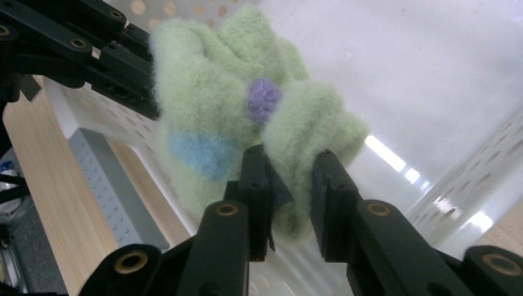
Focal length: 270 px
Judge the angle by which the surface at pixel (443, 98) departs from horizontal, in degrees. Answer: 1°
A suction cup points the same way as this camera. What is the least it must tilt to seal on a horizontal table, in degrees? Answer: 27°
